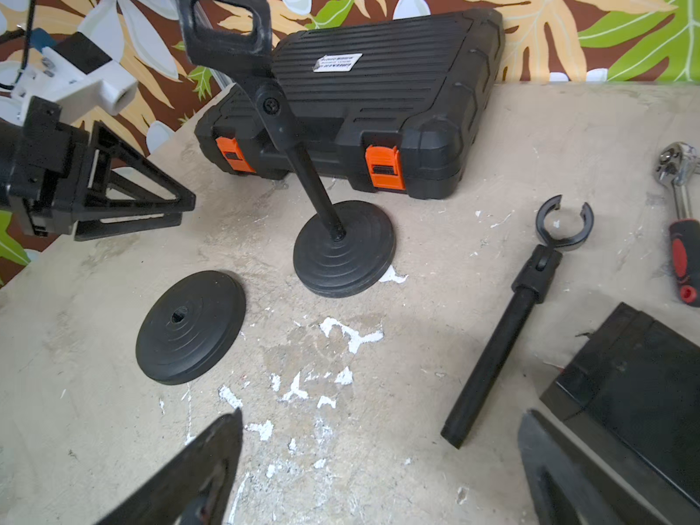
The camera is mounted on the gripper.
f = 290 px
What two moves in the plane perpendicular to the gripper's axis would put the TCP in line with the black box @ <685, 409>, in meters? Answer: Right by 0.155 meters / down by 0.040 meters.
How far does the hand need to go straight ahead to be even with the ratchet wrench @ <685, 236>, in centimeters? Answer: Approx. 14.9 centimeters.
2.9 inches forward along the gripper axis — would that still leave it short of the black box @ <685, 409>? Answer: No.
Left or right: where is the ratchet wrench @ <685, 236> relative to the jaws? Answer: Right.
